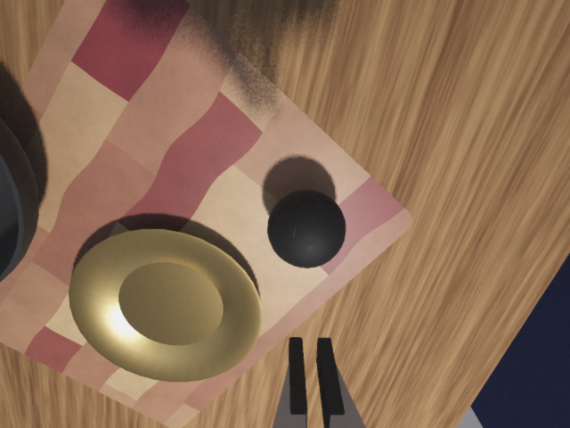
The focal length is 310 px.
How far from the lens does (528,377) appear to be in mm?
468

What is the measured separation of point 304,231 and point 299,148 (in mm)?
69

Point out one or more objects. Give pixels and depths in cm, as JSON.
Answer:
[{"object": "ball", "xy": [306, 228], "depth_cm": 19.6}, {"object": "plate", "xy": [165, 305], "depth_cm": 28.0}]

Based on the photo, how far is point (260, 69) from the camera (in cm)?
20.9

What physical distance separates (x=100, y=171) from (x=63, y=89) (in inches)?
2.33

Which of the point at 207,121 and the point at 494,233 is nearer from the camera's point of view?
the point at 207,121

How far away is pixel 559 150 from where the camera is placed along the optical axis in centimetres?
23.2

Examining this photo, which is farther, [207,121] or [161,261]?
[161,261]

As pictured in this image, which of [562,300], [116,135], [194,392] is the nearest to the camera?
[116,135]

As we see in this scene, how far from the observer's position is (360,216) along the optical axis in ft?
0.825

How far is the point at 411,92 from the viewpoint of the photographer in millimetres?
215

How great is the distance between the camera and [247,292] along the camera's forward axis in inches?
10.37

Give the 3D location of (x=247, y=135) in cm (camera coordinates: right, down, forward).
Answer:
(-2.8, -5.7, 22.6)

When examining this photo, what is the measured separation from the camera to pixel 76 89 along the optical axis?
213 millimetres

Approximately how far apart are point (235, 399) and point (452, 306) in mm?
245

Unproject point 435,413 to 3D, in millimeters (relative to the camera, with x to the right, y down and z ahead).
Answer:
(168, 223, 346)

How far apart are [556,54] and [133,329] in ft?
1.308

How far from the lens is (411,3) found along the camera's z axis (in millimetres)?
195
